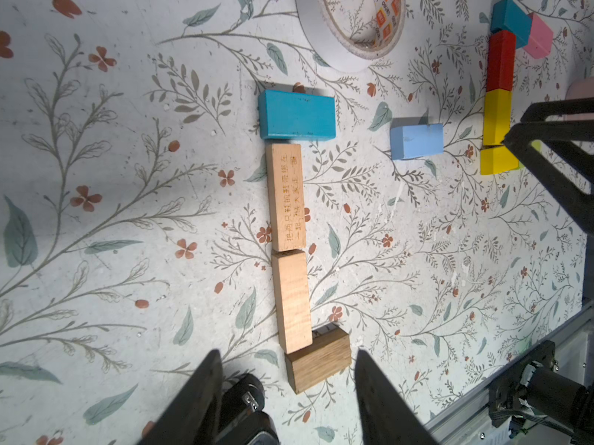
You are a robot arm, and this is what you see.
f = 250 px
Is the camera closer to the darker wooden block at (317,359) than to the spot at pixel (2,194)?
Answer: No.
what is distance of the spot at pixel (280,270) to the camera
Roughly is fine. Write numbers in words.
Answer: Nineteen centimetres.
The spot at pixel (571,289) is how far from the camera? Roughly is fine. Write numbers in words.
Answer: Fifty-one centimetres.
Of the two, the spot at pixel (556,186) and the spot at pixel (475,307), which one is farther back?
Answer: The spot at pixel (475,307).
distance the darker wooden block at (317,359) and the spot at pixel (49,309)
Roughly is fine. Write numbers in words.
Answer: Nineteen centimetres.
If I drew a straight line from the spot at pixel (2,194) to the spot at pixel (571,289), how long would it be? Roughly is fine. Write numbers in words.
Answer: Eighty centimetres.
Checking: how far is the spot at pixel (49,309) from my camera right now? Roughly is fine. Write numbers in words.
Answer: Fourteen centimetres.
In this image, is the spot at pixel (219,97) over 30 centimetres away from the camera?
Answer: No.
